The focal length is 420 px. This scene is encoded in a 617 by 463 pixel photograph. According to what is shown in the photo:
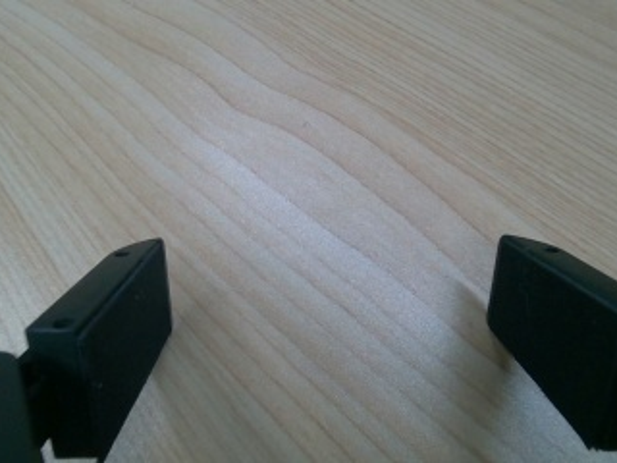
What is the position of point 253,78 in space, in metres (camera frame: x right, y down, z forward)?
(-0.019, -0.052, 0.142)

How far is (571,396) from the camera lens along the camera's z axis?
71mm

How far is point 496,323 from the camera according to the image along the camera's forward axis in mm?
100

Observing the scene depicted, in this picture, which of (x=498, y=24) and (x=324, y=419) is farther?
(x=498, y=24)

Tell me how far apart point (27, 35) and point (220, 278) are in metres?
0.122

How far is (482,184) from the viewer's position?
0.412 feet

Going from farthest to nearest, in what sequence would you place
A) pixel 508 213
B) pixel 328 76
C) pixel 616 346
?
pixel 328 76
pixel 508 213
pixel 616 346

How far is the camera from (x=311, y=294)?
4.19 inches

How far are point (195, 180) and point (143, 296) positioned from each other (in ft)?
0.171

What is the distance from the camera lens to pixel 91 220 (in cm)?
11.3

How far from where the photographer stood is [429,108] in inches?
5.47

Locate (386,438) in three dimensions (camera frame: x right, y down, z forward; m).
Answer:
(0.017, 0.045, 0.091)

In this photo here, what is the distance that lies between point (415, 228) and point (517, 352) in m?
0.043

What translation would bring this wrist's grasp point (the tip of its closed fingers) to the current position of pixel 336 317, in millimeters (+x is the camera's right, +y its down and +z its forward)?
(2, 13, -9)

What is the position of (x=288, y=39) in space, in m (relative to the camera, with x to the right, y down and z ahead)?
(-0.007, -0.070, 0.152)

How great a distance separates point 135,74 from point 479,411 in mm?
143

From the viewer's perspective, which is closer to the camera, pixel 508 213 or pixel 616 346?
pixel 616 346

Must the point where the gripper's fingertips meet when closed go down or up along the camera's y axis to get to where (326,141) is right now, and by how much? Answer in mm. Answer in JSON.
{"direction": "up", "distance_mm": 36}

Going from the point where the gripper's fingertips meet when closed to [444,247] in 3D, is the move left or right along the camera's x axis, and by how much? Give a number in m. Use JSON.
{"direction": "right", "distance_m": 0.032}

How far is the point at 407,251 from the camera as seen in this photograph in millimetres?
114

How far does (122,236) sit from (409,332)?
7.9cm

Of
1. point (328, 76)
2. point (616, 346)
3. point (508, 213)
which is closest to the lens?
point (616, 346)

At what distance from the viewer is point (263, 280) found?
0.107 meters

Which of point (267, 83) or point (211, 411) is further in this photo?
point (267, 83)

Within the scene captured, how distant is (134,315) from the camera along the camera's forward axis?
72mm

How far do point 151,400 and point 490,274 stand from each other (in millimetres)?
89

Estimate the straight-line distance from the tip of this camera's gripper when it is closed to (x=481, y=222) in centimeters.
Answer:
4.5
